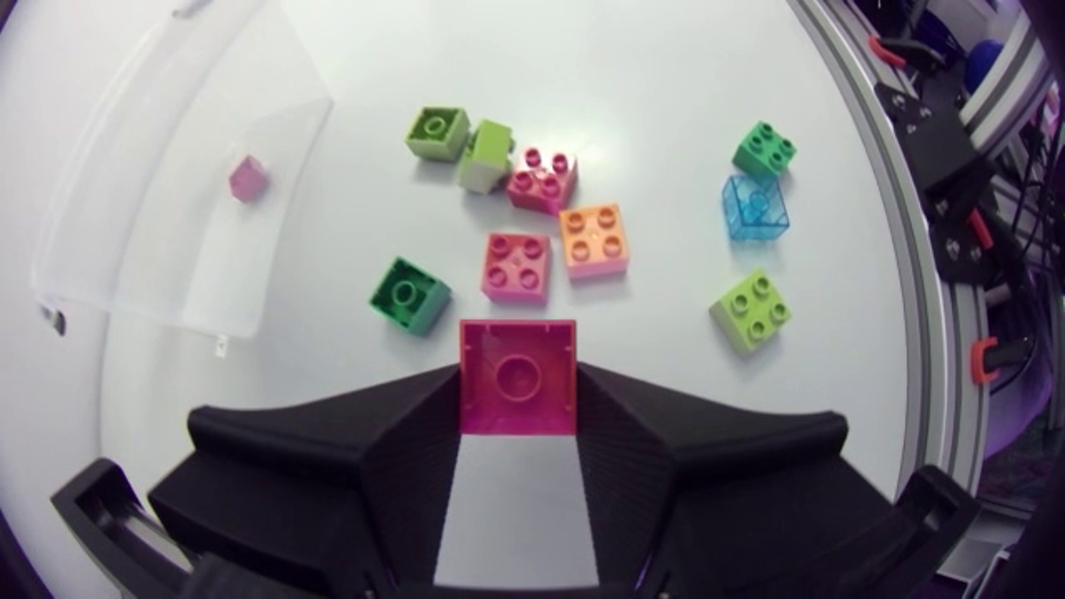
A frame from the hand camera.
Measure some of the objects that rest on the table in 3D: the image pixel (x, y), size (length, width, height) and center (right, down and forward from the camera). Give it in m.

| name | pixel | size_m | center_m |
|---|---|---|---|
| lime green toy block | [751, 311] | [0.033, 0.031, 0.023] | [0.111, 0.009, 0.171] |
| translucent blue toy block | [754, 208] | [0.035, 0.034, 0.023] | [0.125, -0.048, 0.185] |
| orange toy block | [594, 242] | [0.032, 0.031, 0.022] | [0.032, -0.028, 0.193] |
| lime green toy block | [485, 162] | [0.031, 0.031, 0.036] | [-0.025, -0.081, 0.209] |
| lime green toy block | [408, 297] | [0.035, 0.032, 0.023] | [-0.065, 0.000, 0.199] |

